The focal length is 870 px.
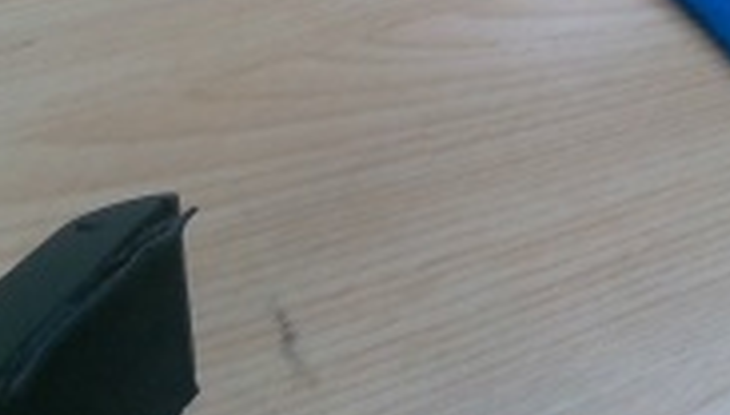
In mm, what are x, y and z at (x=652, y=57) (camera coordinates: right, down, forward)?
(64, -33, 187)

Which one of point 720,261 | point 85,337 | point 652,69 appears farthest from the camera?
point 652,69

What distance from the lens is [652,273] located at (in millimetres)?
156

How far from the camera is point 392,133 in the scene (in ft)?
0.586

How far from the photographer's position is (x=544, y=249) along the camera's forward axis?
16.0cm

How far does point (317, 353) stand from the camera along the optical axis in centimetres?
15.1

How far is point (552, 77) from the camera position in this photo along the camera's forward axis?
18.6 cm

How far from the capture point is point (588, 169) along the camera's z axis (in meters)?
0.171

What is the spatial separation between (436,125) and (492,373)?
0.184 feet

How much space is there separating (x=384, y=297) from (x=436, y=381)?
0.019 metres

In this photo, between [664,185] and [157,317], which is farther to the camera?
[664,185]

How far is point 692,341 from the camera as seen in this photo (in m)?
0.148

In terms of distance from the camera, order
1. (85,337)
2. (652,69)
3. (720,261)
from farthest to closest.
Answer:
(652,69), (720,261), (85,337)

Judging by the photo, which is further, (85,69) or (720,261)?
(85,69)

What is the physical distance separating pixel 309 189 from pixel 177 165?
0.090ft

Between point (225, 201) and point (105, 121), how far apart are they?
3.4 centimetres

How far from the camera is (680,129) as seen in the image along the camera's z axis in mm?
175

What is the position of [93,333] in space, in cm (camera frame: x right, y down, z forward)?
(-2.3, 1.1, 7.8)

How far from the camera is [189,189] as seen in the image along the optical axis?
0.174 m

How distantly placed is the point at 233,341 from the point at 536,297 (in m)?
0.054

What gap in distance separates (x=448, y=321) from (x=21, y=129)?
0.098 m

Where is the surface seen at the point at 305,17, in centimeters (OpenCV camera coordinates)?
(-1.3, -4.4, 20.0)

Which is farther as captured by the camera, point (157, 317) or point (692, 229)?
point (692, 229)
